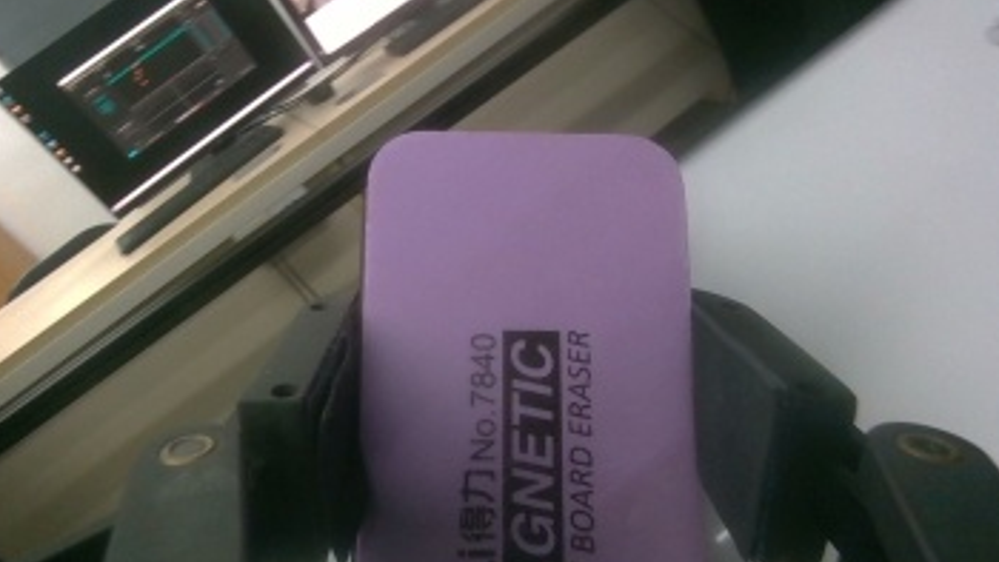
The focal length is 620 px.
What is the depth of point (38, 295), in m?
1.49
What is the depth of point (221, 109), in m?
1.59
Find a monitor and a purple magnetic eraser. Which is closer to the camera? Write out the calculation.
Monitor: at (184, 58), depth ≈ 150.4 cm
Purple magnetic eraser: at (532, 532), depth ≈ 8.5 cm
Depths: 8.5 < 150.4
Answer: purple magnetic eraser
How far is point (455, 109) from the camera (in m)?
1.01
